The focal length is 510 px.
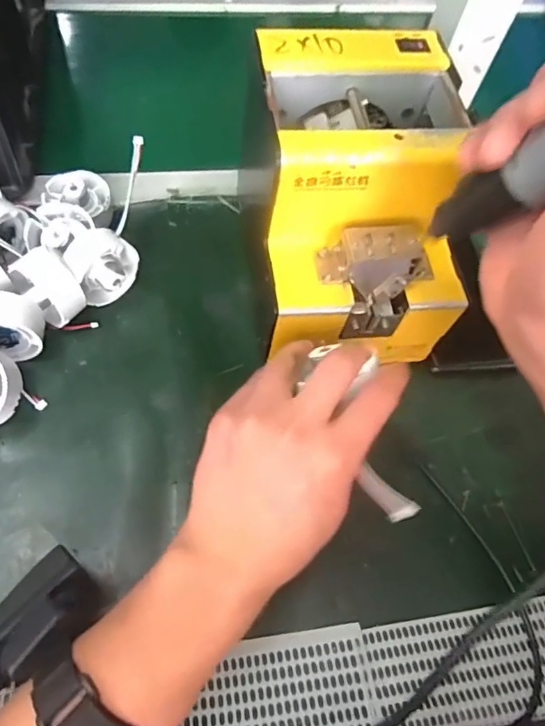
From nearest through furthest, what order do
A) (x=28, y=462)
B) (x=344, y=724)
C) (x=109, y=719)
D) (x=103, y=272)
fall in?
(x=109, y=719) → (x=344, y=724) → (x=28, y=462) → (x=103, y=272)

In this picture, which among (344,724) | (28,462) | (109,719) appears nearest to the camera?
(109,719)

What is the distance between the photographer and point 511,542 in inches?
13.28

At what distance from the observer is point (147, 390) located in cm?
35.1

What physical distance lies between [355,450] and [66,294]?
0.231 m

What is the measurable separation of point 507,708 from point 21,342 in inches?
14.50

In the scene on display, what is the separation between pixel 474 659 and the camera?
290mm

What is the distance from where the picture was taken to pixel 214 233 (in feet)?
1.428

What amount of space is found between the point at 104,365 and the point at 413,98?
28.3 centimetres

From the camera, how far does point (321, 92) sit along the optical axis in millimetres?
339

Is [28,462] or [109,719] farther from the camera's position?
[28,462]

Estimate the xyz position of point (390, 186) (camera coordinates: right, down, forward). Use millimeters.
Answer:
(70, -107, 318)

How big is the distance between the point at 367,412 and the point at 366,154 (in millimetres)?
146

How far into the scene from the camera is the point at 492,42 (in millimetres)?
384

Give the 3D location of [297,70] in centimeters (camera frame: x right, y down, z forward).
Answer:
(1.4, -18.3, 32.2)

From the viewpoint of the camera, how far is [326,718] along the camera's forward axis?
0.893ft

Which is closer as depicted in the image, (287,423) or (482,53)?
(287,423)

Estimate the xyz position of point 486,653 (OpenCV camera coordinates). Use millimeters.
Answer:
(118, 162, 291)

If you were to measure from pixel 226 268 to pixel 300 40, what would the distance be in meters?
0.164

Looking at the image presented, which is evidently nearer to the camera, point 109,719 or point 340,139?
point 109,719

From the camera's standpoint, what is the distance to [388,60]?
0.337 meters

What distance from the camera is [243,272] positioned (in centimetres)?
41.1

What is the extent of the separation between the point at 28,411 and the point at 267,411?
0.188 metres
